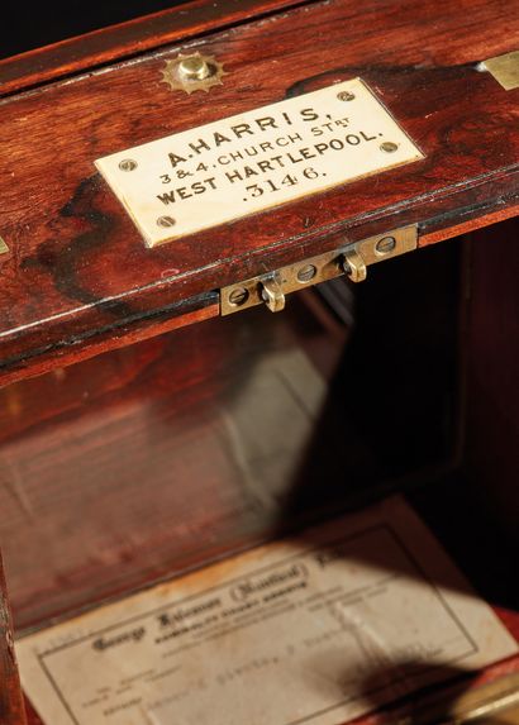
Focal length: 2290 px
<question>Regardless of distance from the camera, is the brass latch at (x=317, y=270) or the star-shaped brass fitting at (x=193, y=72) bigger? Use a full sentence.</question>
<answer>Size-wise, of the brass latch at (x=317, y=270) and the star-shaped brass fitting at (x=193, y=72), the bigger one is the brass latch.</answer>
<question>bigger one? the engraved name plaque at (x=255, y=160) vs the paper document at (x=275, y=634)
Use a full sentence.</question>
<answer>For the engraved name plaque at (x=255, y=160) versus the paper document at (x=275, y=634), the larger object is the paper document.</answer>
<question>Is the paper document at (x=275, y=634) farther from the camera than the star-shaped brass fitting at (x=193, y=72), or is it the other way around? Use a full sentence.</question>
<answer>In terms of distance to the camera, between the paper document at (x=275, y=634) and the star-shaped brass fitting at (x=193, y=72) the larger belongs to the paper document.</answer>
